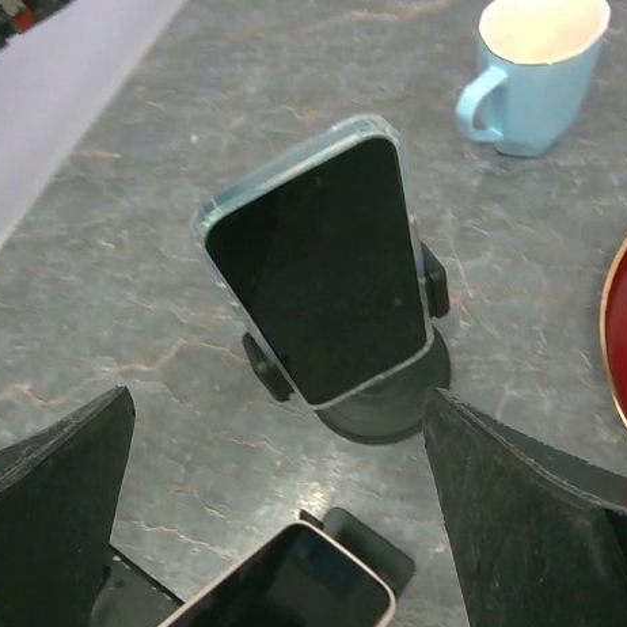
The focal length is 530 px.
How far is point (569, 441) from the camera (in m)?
0.358
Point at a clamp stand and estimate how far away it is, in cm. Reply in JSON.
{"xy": [382, 414], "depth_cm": 38.8}
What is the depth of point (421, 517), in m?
0.365
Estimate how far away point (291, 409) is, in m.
0.423
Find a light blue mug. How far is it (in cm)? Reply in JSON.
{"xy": [538, 44], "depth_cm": 39.8}
